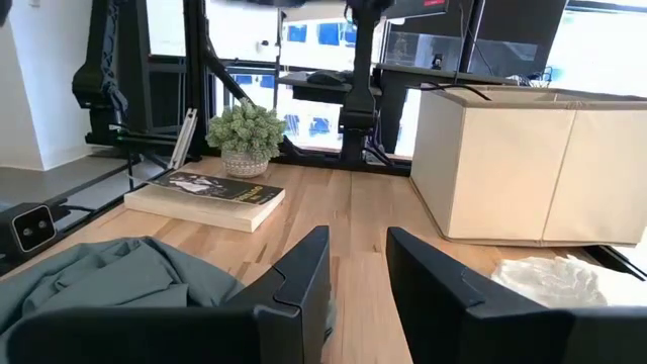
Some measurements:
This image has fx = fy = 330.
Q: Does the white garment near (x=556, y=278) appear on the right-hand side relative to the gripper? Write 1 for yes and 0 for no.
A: 1
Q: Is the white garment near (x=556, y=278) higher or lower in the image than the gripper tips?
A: The white garment near (x=556, y=278) is lower in the image.
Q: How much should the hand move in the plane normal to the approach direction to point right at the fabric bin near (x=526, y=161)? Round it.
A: To center the fabric bin near (x=526, y=161) on the tool axis, the gripper moves 9 in to the right and 2 in down.
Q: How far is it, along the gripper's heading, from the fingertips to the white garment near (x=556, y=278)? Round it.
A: Close to 7 in.
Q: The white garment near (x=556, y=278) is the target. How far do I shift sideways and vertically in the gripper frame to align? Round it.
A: Go 9 in to the right and 6 in down.
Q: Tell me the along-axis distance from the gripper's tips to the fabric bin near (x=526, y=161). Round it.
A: 11 in ahead.
